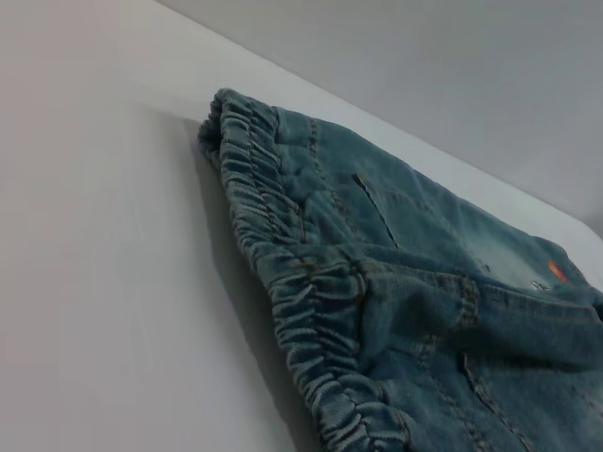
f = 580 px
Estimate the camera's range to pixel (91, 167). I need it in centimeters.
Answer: Around 27.0 cm.
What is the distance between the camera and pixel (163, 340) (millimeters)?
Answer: Around 226 mm.
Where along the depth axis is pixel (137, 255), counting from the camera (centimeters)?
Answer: Around 24.9 cm.
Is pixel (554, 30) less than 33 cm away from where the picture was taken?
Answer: No.
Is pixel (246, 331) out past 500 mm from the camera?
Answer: No.
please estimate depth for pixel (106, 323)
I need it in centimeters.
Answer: Around 21.5 cm.
